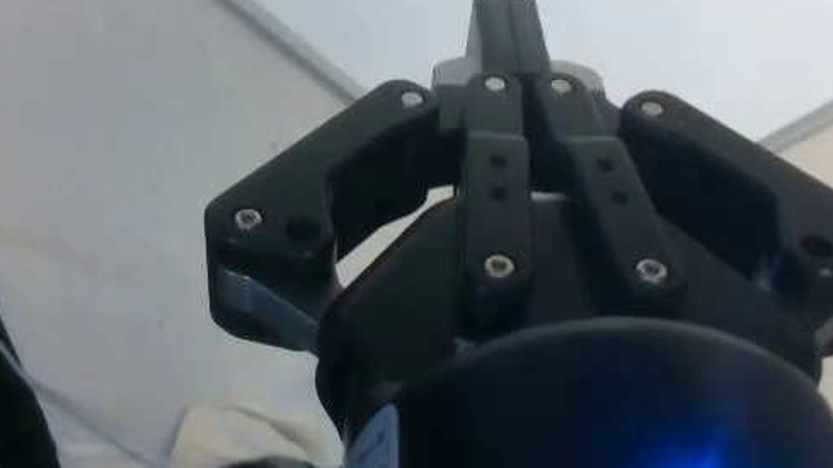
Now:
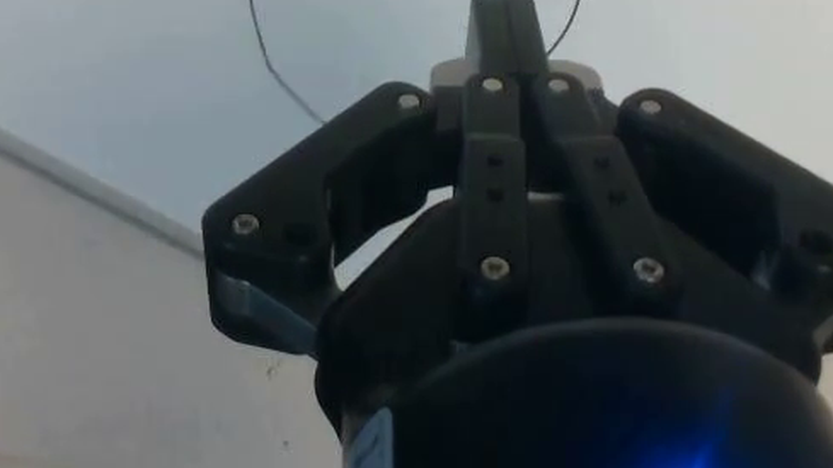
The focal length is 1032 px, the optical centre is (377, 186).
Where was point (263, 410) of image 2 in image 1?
hidden
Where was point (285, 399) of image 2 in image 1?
hidden
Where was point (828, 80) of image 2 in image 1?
out of view
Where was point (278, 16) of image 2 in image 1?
out of view
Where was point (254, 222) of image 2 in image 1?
moved
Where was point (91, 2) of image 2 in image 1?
out of view
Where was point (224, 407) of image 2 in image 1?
hidden
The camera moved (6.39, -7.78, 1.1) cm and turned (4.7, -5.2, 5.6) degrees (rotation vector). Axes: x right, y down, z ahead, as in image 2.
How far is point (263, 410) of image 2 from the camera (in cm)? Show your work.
Same point in image 1: hidden, so can't triangulate
Estimated depth ~ 66.4 cm
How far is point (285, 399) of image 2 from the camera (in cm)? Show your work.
Same point in image 1: hidden, so can't triangulate
Estimated depth ~ 65.4 cm
